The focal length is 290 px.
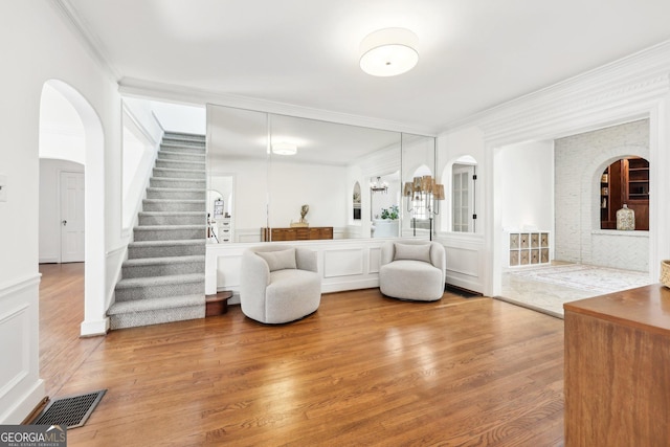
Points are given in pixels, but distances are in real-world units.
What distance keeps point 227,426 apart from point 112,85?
11.6ft

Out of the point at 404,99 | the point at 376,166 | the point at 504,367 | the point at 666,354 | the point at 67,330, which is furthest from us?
the point at 376,166

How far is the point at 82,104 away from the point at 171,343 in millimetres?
2291

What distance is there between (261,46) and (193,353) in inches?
110

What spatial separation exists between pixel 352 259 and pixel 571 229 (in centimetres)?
617

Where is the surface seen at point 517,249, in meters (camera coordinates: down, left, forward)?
(0.59, -4.13, 6.61)

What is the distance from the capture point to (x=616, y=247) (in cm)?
648

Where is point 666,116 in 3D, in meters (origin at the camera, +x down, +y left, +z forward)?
(-0.94, -2.91, 2.57)

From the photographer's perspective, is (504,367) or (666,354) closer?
(666,354)

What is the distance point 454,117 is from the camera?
4504mm

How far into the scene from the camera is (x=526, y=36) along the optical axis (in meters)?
2.45

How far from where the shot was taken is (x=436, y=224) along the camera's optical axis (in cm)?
519

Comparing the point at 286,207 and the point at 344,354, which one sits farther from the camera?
the point at 286,207

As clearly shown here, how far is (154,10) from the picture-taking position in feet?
7.24

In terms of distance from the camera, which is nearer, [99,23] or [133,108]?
[99,23]

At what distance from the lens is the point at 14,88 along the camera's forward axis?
1620mm

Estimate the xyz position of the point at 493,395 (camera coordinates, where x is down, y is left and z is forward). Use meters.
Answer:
(1.14, -1.06, 1.94)

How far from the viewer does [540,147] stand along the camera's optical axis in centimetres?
736

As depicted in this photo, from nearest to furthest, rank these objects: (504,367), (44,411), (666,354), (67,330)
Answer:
(666,354), (44,411), (504,367), (67,330)

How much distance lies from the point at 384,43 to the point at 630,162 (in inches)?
369

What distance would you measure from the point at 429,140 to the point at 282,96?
2.77 meters

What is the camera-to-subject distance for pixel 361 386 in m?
2.03

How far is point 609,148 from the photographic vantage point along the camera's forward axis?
6566 mm
